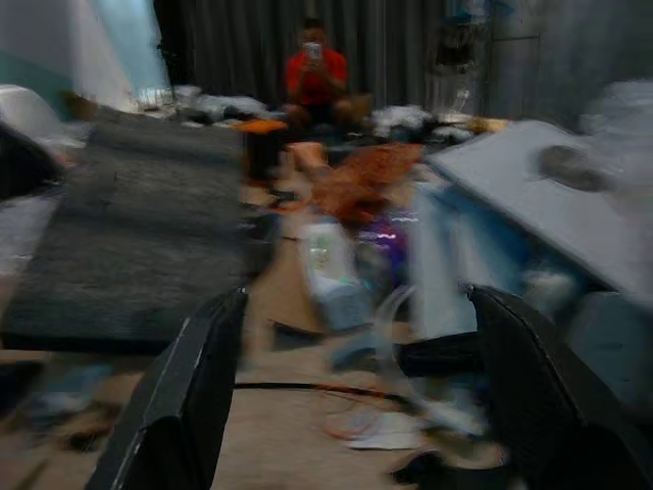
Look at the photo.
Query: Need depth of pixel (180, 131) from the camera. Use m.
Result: 0.325
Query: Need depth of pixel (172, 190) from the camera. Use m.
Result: 0.275
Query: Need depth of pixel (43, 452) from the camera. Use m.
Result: 0.199
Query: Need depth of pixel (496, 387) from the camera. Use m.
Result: 0.090
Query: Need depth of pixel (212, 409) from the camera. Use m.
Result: 0.079
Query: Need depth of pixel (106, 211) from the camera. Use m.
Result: 0.245
